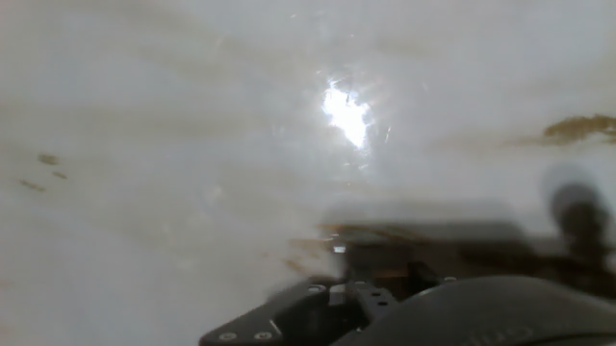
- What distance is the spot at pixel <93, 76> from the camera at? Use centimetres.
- Approximately 23.4 centimetres.
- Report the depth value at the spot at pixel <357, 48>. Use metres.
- The spot at pixel <357, 48> sits about 0.225 metres away.
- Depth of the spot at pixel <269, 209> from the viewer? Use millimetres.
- Around 227 millimetres.
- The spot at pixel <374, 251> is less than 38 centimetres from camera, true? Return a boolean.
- true
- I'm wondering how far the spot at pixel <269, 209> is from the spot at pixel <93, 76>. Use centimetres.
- Just about 11.8 centimetres.
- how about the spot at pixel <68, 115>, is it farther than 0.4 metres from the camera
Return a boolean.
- false
